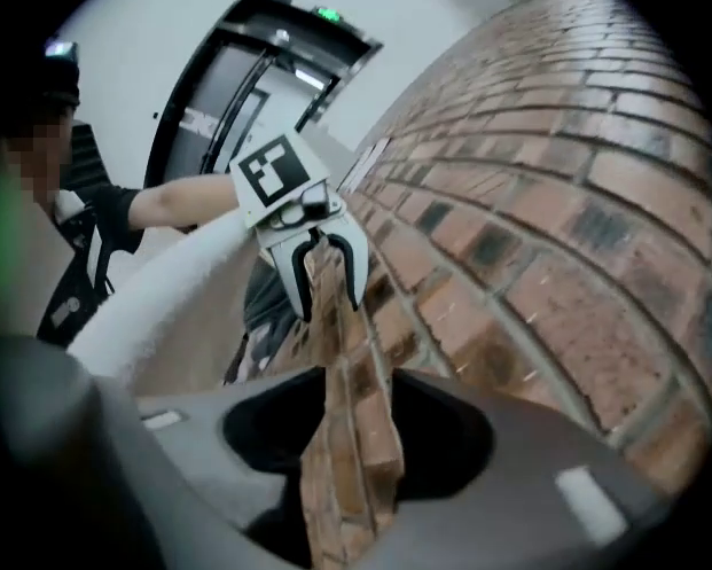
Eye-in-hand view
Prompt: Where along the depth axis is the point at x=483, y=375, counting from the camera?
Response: 97 mm

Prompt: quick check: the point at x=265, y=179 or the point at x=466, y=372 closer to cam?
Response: the point at x=466, y=372

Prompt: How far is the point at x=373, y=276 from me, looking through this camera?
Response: 261 mm

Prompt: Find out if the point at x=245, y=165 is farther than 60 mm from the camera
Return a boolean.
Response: true

